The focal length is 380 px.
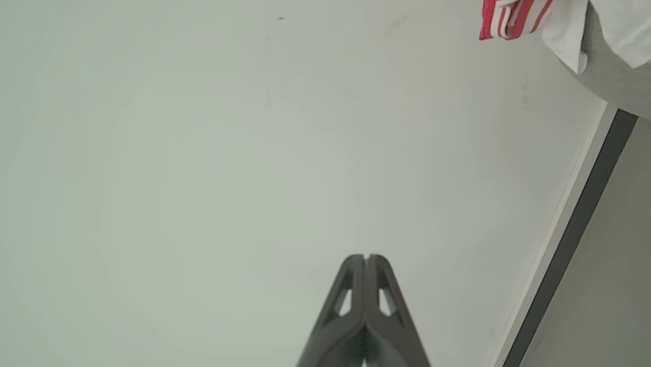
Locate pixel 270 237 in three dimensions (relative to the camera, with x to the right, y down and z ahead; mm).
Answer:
(-101, 99, 703)

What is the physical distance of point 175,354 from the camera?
0.81 metres

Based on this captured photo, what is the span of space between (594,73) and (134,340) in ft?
2.97

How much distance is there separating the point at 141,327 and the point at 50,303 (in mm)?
175

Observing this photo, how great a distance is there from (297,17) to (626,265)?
642 mm

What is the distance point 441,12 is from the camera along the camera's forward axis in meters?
0.56

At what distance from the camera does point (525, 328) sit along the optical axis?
0.75m

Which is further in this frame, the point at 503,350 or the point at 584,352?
the point at 503,350

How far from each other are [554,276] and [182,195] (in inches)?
28.44

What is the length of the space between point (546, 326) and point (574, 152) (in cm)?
37.4

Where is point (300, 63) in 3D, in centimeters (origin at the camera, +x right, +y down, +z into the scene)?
(-3.5, -17.4, 59.6)

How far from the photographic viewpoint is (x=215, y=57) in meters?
0.60

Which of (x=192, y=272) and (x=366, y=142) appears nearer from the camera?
(x=366, y=142)

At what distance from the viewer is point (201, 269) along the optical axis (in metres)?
0.73

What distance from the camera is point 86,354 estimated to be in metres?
0.82

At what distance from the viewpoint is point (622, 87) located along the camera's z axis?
271 mm

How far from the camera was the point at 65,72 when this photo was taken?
0.62 metres

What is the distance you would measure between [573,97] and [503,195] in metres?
0.19

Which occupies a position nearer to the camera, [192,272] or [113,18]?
[113,18]

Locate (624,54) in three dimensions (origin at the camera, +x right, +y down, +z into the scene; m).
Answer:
(0.158, -0.070, 0.192)

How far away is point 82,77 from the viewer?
620 millimetres
